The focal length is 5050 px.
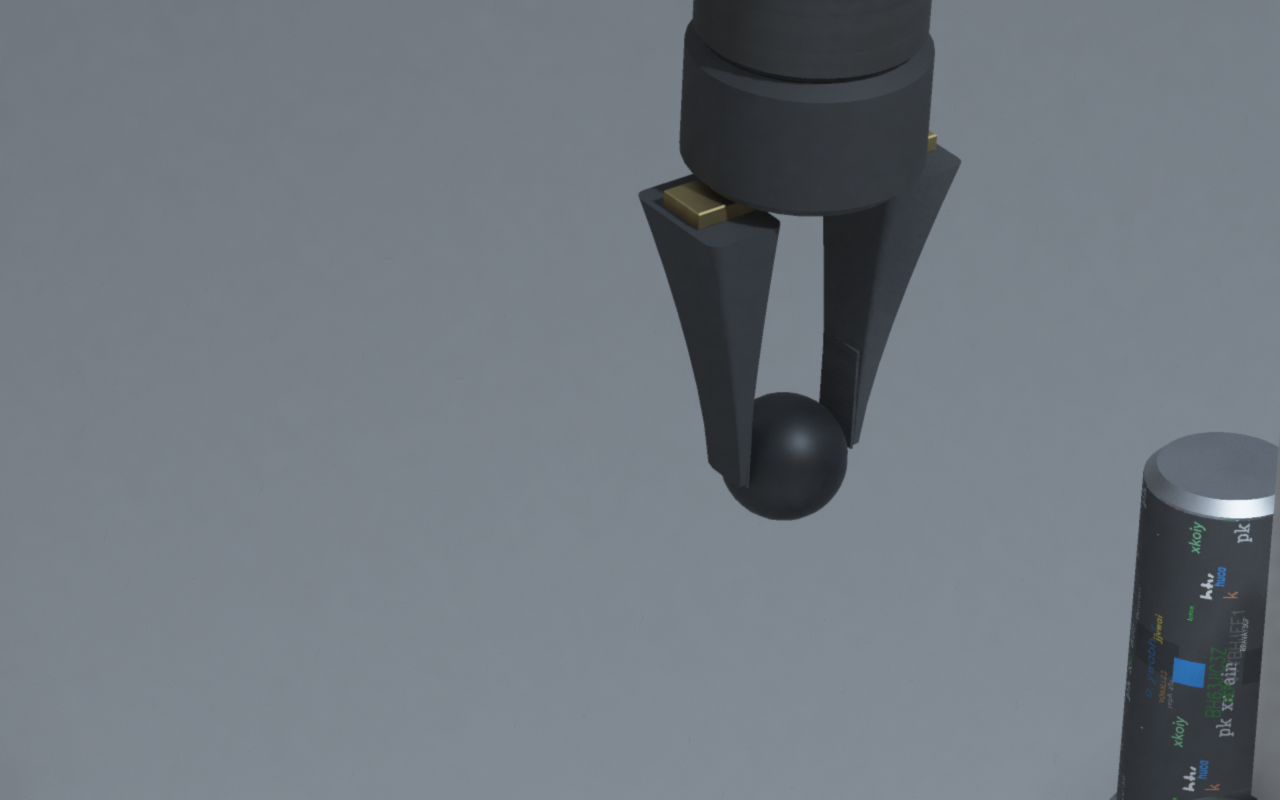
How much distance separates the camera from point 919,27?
61.97 inches

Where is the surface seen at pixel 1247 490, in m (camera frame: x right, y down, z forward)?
(0.194, 0.029, 1.612)

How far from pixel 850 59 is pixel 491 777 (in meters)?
1.83

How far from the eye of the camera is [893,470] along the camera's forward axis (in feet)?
12.22

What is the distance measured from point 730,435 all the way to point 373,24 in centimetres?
277.8

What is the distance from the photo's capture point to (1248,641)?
1628 millimetres

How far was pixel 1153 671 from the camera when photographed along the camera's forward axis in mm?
1643

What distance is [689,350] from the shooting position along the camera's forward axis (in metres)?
1.64

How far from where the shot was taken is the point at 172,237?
13.211ft

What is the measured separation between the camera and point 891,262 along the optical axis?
5.390 ft

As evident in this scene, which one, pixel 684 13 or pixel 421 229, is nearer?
pixel 421 229

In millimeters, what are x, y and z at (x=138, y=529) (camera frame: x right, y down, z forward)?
(-359, 93, 3622)

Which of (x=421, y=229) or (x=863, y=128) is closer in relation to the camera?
(x=863, y=128)

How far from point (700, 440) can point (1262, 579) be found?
84.39 inches

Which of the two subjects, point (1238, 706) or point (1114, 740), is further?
point (1114, 740)

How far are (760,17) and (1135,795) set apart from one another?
301 mm

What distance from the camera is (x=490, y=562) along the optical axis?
359.3cm

